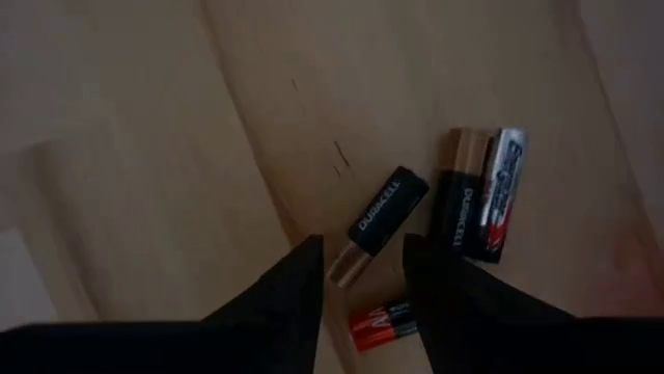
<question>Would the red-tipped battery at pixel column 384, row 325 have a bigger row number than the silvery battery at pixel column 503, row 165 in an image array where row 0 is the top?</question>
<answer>yes</answer>
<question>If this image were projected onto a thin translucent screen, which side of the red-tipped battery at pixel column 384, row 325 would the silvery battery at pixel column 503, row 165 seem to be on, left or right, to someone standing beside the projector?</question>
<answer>right</answer>
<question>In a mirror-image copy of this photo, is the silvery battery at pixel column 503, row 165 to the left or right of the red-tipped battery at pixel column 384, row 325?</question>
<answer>left</answer>
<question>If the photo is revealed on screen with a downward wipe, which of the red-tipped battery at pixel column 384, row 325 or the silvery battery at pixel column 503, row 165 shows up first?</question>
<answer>the silvery battery</answer>
